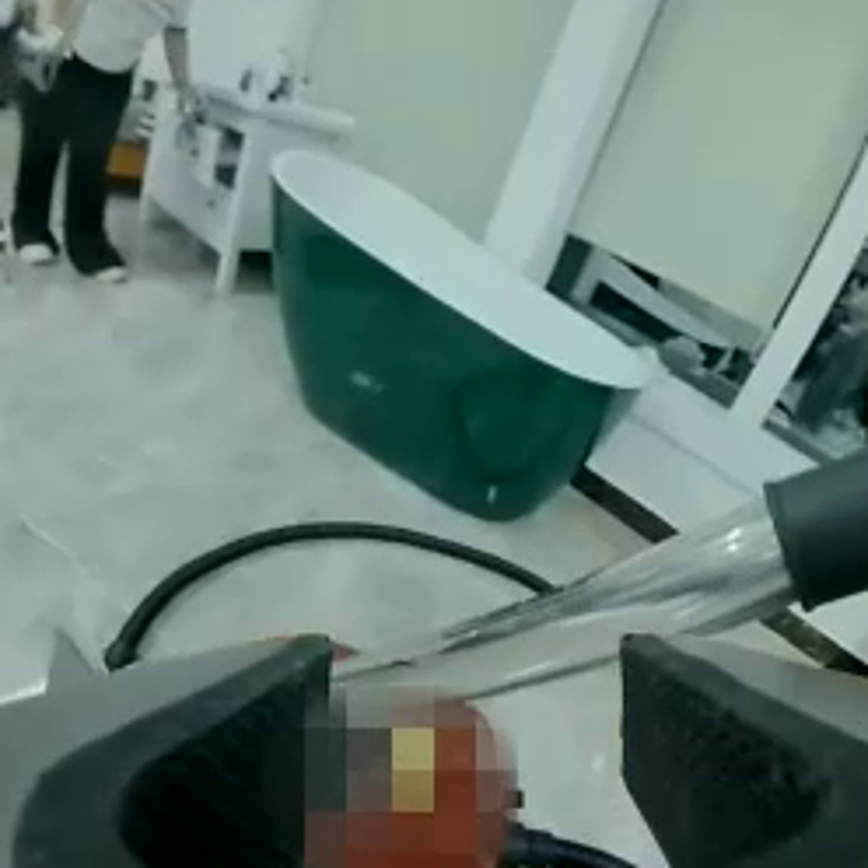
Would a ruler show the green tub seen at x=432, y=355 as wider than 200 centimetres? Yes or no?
no
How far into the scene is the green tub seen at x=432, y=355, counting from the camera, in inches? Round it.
49
